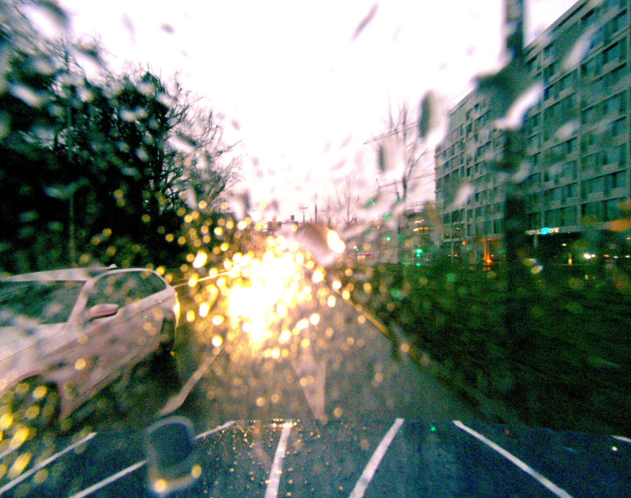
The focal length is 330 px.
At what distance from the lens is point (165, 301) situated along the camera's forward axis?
17.9 feet

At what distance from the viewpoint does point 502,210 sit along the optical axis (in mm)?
58428

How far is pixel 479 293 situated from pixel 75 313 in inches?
482

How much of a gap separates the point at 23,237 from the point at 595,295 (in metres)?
19.1

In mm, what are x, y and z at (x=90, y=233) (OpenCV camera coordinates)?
(-11487, -802, 15747)

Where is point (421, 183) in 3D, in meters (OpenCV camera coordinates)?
(3.19, -2.00, 10.44)

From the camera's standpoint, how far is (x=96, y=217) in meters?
13.9

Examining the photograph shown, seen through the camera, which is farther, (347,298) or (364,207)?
(364,207)

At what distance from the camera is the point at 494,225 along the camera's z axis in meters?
59.9

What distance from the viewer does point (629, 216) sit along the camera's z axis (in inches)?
1457

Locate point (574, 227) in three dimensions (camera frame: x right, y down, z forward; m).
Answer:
(31.77, -2.56, 43.56)

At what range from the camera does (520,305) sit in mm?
9766

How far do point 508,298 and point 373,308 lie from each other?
4959mm

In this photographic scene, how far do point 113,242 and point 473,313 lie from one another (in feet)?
47.4

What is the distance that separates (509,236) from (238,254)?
152ft

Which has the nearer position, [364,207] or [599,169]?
[364,207]

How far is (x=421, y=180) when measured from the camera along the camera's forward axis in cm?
1031

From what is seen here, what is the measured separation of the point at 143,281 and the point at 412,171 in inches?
313

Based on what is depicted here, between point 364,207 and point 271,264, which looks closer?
point 364,207

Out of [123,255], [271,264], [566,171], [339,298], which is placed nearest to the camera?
[339,298]

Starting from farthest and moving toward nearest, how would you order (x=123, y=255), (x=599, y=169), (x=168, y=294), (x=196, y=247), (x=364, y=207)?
(x=599, y=169) → (x=196, y=247) → (x=364, y=207) → (x=123, y=255) → (x=168, y=294)

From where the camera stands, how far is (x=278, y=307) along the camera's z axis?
9706mm

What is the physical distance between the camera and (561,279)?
19747mm
